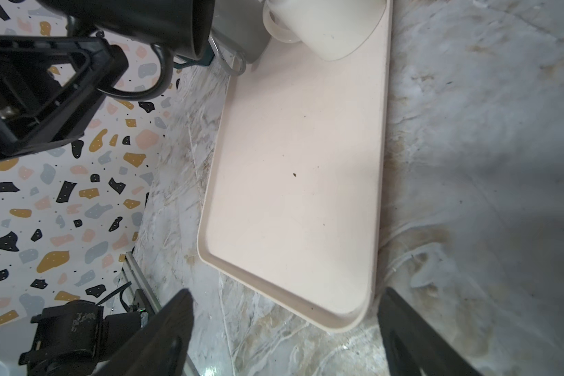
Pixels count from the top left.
Trading the positions of the white mug @ (328, 1) and the black mug @ (151, 3), which of them, the black mug @ (151, 3) or the white mug @ (328, 1), moves to the right?
Answer: the black mug
Suppose the white mug @ (328, 1) gets towed away from the handle @ (164, 54). Which side of the white mug @ (328, 1) is at the front, left or right?
Answer: right
Going by the picture, should the handle @ (164, 54) be shifted left or right to make it less off-centre?
Answer: right
